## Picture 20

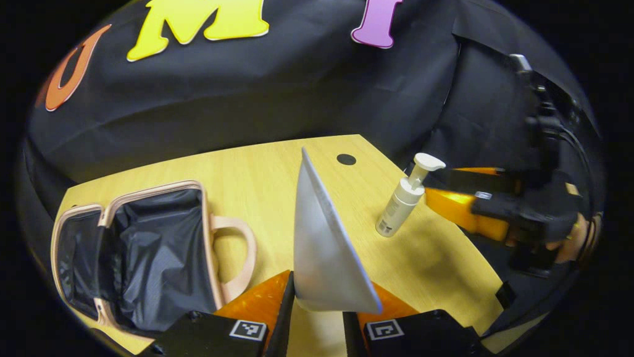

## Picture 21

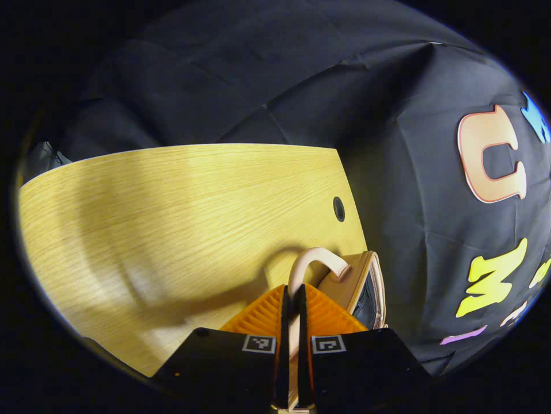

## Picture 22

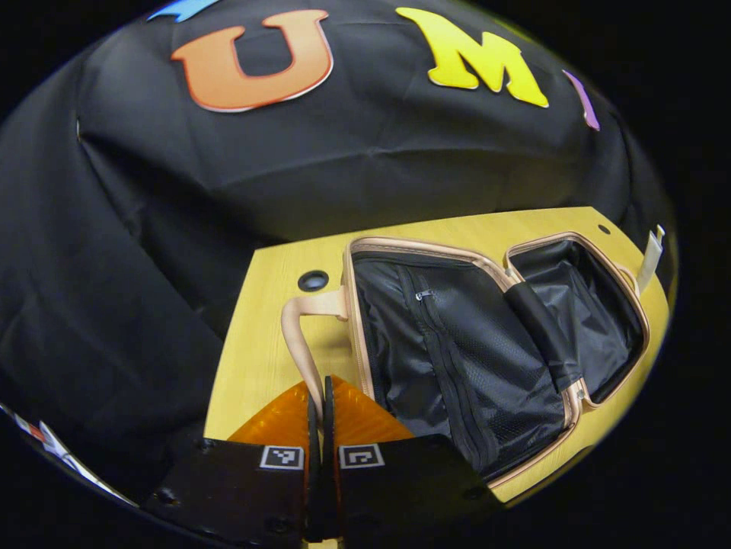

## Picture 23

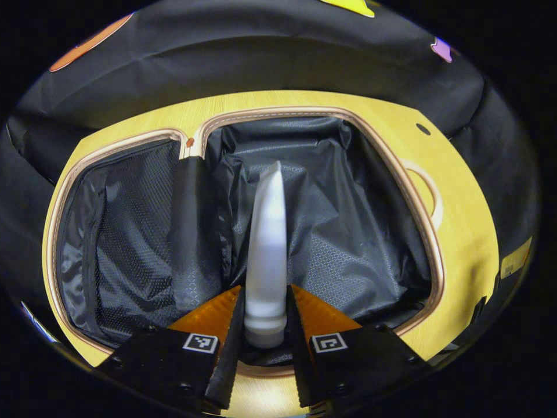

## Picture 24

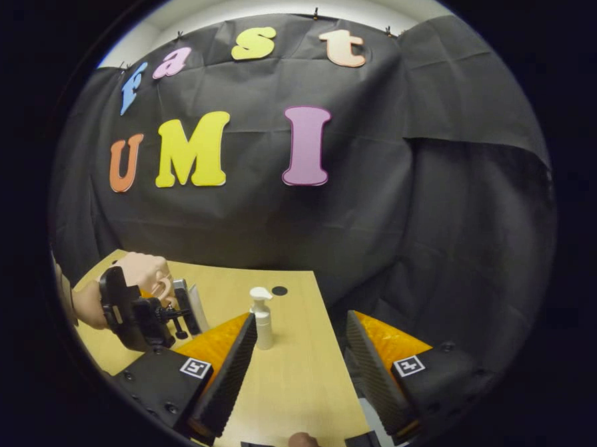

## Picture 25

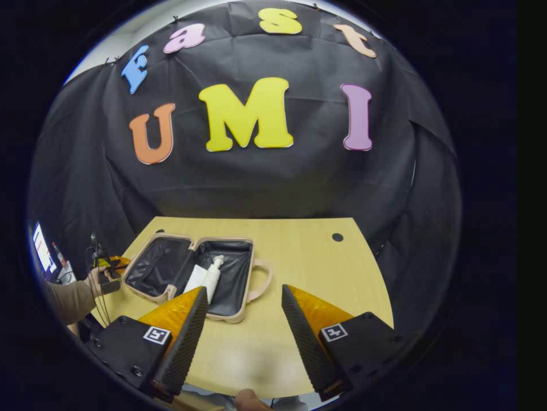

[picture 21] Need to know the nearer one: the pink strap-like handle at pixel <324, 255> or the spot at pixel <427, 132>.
Looking at the pink strap-like handle at pixel <324, 255> and the spot at pixel <427, 132>, the camera sits closer to the pink strap-like handle at pixel <324, 255>.
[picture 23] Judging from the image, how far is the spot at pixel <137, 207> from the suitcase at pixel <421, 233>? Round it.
Taking depth into account, the spot at pixel <137, 207> and the suitcase at pixel <421, 233> are 31 centimetres apart.
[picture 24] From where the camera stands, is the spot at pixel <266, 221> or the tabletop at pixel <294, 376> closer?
In the comparison between the spot at pixel <266, 221> and the tabletop at pixel <294, 376>, the closer to the camera is the tabletop at pixel <294, 376>.
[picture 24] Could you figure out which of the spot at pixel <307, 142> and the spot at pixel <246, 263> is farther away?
Comparing the spot at pixel <246, 263> and the spot at pixel <307, 142>, the more distant object is the spot at pixel <246, 263>.
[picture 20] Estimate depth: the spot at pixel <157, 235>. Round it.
Measured from the camera, the spot at pixel <157, 235> is 25 centimetres away.
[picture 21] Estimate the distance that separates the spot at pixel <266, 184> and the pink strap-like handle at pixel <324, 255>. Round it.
In the real scene, the spot at pixel <266, 184> and the pink strap-like handle at pixel <324, 255> are separated by 10 centimetres, point to point.
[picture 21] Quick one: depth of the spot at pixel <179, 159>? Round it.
The range from the camera to the spot at pixel <179, 159> is 12 centimetres.
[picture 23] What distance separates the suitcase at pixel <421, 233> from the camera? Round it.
The suitcase at pixel <421, 233> lies at roughly 15 centimetres from the camera.
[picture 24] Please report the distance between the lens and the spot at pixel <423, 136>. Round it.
Measured from the camera, the spot at pixel <423, 136> is 67 centimetres away.
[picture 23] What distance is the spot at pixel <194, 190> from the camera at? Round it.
In camera coordinates, the spot at pixel <194, 190> has a depth of 16 centimetres.
